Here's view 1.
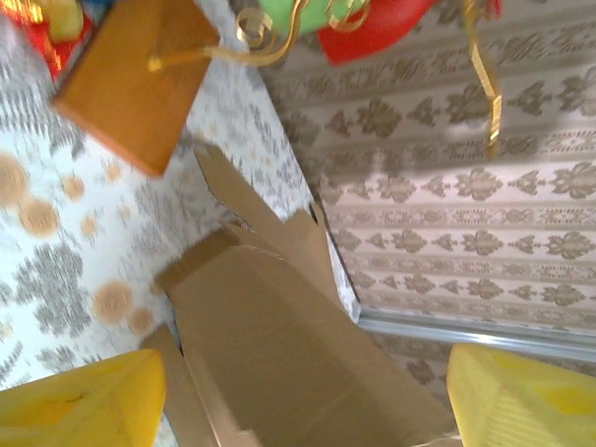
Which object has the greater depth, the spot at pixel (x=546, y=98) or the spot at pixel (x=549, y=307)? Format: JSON {"answer": "spot at pixel (x=549, y=307)"}
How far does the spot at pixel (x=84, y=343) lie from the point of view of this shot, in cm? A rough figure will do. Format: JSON {"answer_cm": 35}
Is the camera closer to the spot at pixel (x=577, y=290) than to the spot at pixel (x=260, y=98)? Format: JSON {"answer": false}
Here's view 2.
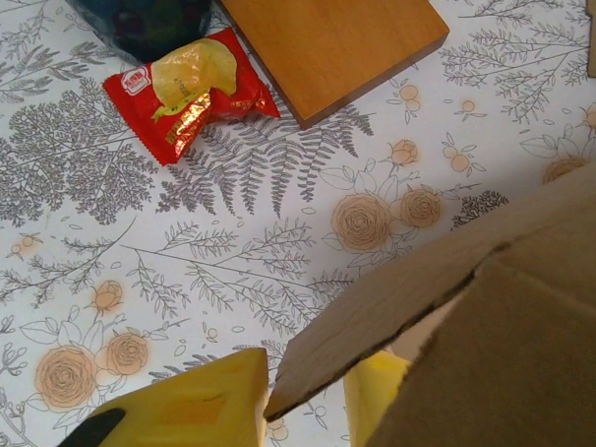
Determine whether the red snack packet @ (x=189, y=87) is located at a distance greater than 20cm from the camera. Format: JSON {"answer": true}
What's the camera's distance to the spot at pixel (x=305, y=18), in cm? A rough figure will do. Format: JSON {"answer_cm": 26}
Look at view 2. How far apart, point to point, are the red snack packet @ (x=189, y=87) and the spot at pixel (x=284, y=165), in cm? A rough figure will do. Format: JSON {"answer_cm": 8}
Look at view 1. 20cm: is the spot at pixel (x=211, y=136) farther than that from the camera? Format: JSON {"answer": true}
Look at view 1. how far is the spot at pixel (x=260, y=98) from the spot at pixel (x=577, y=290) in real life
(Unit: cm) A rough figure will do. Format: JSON {"answer_cm": 67}
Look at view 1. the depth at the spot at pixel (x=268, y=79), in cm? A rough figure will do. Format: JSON {"answer_cm": 61}
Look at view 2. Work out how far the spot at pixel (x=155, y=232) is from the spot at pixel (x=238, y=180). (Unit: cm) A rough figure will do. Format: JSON {"answer_cm": 7}
